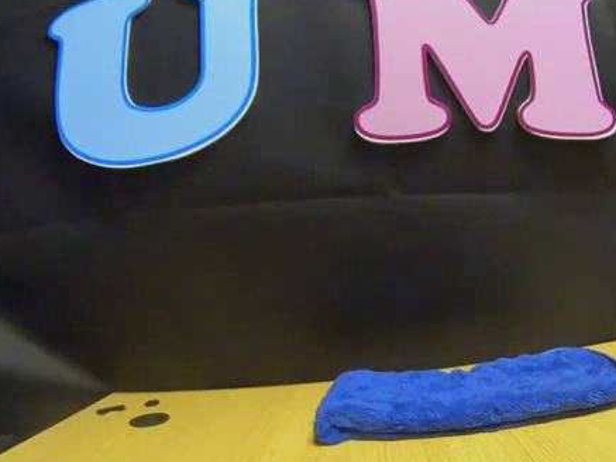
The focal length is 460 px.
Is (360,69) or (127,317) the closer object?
(360,69)

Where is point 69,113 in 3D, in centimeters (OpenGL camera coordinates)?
(-34.1, 19.8, -56.0)

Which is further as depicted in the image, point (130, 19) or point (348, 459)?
point (130, 19)

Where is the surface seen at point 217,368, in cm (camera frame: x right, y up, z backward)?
(-13.7, -21.9, -62.0)

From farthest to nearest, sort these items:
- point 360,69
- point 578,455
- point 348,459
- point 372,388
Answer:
point 360,69
point 372,388
point 348,459
point 578,455

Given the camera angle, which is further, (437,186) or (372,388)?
(437,186)

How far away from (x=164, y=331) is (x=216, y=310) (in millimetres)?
92

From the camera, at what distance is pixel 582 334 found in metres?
0.556

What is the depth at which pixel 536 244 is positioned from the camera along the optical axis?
55.0 centimetres

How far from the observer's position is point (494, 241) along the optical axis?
1.824 ft

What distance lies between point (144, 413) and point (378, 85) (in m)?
0.589

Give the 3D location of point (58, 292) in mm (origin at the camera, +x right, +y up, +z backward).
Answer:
(-385, -86, -611)

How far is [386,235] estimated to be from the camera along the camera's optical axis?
1.866 ft

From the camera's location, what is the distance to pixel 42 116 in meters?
0.566

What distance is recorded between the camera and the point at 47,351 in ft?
2.067

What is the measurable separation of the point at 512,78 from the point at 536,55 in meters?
0.057

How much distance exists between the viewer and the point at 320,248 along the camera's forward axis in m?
0.578

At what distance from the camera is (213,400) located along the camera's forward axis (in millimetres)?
601

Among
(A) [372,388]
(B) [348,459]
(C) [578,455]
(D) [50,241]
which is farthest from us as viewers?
(D) [50,241]

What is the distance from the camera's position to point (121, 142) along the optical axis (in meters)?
0.564

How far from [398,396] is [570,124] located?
458mm

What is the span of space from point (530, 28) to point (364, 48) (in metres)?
0.229

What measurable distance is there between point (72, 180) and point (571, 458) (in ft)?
2.250
